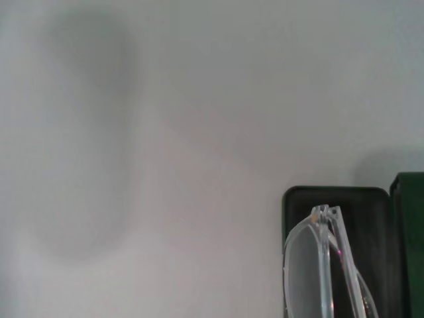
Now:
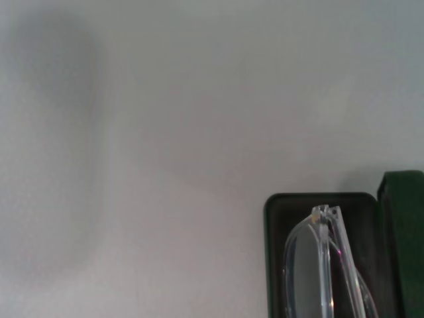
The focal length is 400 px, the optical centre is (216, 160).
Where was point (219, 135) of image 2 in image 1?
[242, 129]
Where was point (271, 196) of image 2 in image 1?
[289, 189]
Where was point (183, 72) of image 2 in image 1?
[209, 67]
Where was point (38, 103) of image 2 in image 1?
[74, 93]
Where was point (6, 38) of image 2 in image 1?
[44, 31]
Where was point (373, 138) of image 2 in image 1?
[388, 136]
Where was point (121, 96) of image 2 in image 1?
[151, 89]
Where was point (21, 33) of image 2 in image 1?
[58, 26]
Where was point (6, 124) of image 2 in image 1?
[45, 112]
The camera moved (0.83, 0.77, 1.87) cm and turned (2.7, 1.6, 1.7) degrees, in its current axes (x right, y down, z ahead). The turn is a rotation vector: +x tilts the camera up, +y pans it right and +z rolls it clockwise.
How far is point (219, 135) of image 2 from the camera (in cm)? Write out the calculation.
In image 1: (242, 129)
Lens distortion: small
With the camera's turn undone = (242, 129) rotated by (-2.7, -1.6, -1.7) degrees = (230, 147)
Disparity in y = 147 - 135 = 12 px
Pixels from centre = 147 - 160 = -13 px
Depth = (focal length * move down - pixels from centre * move ahead) / disparity = (400 * 0.77 - (-13) * 1.87) / 12 = (308 - (-24.31)) / 12 = 332.31 / 12 = 27.7 cm
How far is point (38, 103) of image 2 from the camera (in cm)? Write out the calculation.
In image 1: (74, 93)
Lens distortion: small
With the camera's turn undone = (74, 93) rotated by (-2.7, -1.6, -1.7) degrees = (61, 116)
Disparity in x = 61 - 38 = 23 px
Pixels from centre = 61 - 216 = -155 px
Depth = (focal length * move right - pixels from centre * move ahead) / disparity = (400 * 0.83 - (-155) * 1.87) / 23 = (332 - (-289.85)) / 23 = 621.85 / 23 = 27.0 cm
